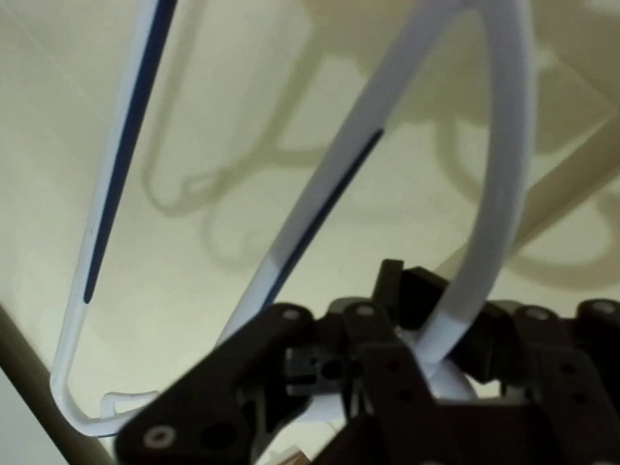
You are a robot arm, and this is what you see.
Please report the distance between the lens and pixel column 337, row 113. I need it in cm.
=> 25.8 cm
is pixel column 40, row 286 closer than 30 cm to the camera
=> No
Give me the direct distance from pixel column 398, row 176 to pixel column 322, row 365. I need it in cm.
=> 15.4 cm
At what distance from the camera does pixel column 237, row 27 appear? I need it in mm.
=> 274 mm
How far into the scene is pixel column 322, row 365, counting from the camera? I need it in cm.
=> 11.7 cm
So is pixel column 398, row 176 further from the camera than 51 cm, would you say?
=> No
